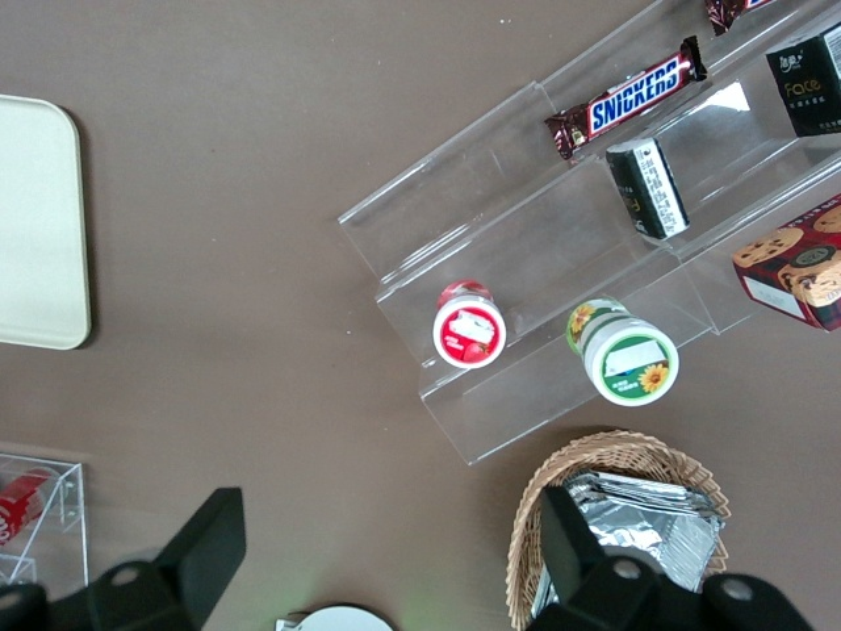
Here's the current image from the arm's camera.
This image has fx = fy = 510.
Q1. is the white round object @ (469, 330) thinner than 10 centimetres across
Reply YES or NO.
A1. YES.

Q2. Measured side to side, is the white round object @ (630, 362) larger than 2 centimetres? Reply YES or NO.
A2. YES.

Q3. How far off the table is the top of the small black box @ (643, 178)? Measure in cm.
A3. 14.1 centimetres.

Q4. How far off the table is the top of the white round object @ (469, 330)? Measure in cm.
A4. 17.2 centimetres.

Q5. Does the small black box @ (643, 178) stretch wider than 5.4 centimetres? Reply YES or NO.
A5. NO.

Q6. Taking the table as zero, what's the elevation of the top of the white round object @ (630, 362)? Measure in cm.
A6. 23.4 centimetres.

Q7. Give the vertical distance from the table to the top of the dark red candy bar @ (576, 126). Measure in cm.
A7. 5.0 centimetres.

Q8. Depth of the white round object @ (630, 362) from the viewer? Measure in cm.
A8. 31.5 centimetres.

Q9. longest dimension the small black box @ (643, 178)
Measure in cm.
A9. 7.9 centimetres.

